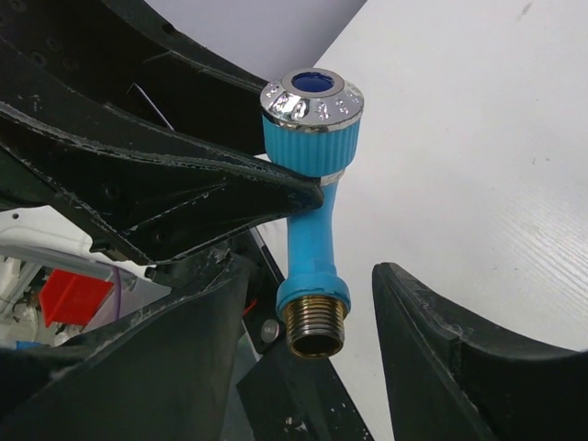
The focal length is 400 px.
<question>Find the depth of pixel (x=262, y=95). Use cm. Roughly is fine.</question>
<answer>15 centimetres</answer>
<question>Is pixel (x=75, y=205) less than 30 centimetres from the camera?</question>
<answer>Yes</answer>
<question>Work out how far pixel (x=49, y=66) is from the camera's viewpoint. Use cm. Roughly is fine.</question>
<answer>15 centimetres</answer>
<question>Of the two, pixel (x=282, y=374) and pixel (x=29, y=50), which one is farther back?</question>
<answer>Pixel (x=282, y=374)</answer>
